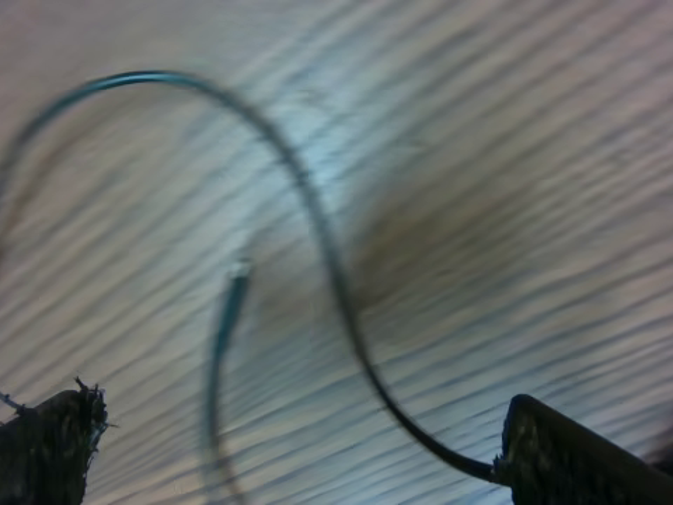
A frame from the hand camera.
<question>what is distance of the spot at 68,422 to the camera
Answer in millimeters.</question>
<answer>79 mm or so.</answer>
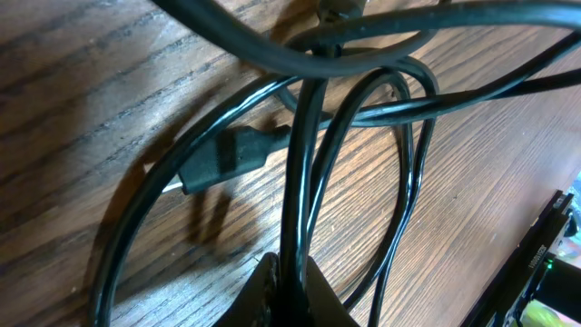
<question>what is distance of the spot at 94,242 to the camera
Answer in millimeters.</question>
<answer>71 mm or so.</answer>
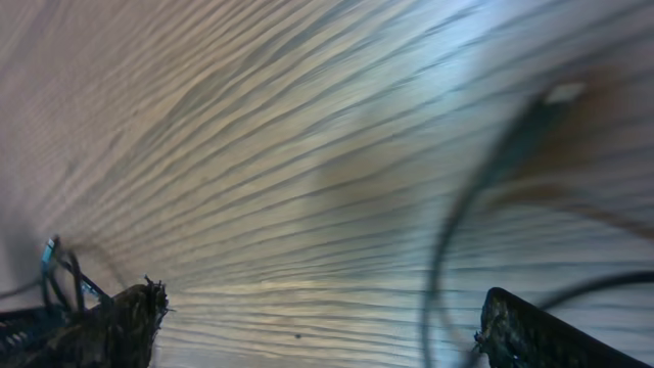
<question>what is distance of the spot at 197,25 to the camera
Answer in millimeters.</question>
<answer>168 mm or so.</answer>
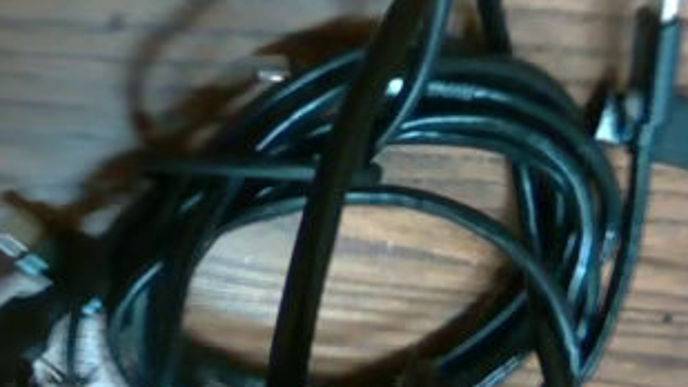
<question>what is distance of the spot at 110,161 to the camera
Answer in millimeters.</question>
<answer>158 mm or so.</answer>
